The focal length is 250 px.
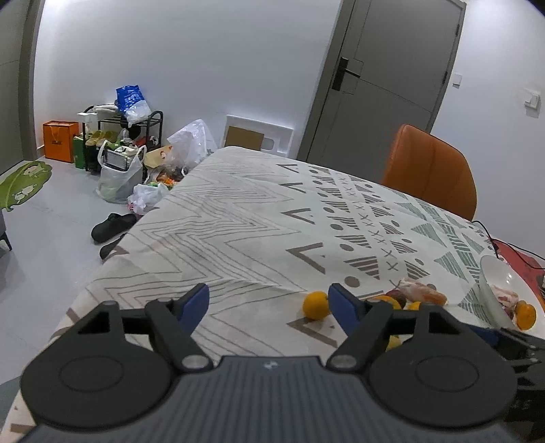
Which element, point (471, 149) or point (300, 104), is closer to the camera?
point (471, 149)

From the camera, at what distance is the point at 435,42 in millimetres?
1118

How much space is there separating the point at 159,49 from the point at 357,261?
6.024 feet

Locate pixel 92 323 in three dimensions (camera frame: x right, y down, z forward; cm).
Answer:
(-6.7, 3.6, 7.2)

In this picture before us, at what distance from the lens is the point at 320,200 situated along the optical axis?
1.273 ft

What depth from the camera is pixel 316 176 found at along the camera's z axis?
0.467m

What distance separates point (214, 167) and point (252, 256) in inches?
8.21

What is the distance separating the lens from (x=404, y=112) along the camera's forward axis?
1.452 metres

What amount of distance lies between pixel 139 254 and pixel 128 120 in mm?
1578

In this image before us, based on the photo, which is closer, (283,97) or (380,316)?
(380,316)

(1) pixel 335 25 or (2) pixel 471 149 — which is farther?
(1) pixel 335 25

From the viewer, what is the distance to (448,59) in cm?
116.7

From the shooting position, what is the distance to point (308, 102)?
1493 mm

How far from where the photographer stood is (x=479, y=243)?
0.441m

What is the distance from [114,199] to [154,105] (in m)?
0.727

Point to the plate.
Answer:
(489,272)

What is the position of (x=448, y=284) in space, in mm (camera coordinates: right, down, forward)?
(251, 80, 287)

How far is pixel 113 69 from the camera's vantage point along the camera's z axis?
1.342 meters
